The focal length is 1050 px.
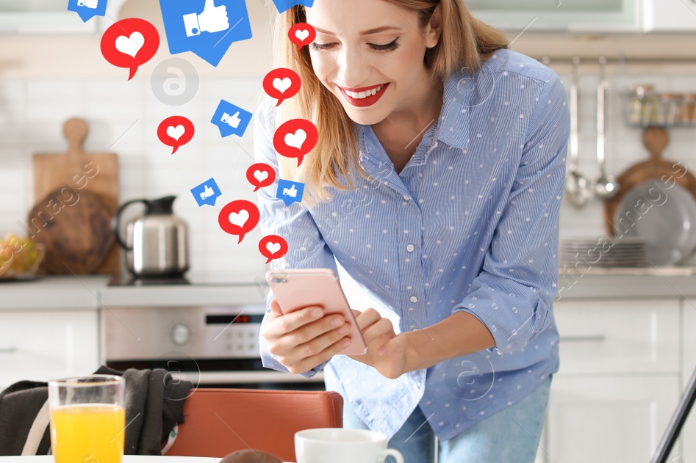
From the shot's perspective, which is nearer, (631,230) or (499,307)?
(499,307)

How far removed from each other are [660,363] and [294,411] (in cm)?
142

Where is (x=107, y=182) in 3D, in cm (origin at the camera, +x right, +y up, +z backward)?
(-68, 14, -298)

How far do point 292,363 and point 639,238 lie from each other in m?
1.94

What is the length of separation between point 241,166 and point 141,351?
2.43ft

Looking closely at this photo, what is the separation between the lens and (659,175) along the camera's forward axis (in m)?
3.07

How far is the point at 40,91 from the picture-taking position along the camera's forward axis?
9.79 feet

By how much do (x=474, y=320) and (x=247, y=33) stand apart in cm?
179

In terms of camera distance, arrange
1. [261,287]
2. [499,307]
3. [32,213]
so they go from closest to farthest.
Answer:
[499,307] < [261,287] < [32,213]

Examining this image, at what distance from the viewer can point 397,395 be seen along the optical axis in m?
1.45

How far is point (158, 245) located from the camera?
8.74 feet

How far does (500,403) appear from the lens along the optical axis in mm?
1432

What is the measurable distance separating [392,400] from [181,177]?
1.68m

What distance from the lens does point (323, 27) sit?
1.28m

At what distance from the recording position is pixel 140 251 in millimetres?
2654

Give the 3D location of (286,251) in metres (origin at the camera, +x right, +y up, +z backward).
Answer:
(-0.09, -0.03, -1.47)

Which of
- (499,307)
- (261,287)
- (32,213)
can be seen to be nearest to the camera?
(499,307)

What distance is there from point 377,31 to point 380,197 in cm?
27

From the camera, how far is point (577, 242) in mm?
2842

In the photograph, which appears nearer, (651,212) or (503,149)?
(503,149)

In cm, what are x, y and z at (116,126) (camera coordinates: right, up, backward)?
(-66, 30, -300)

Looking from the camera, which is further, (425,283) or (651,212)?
(651,212)

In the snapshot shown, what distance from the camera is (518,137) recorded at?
1414 mm
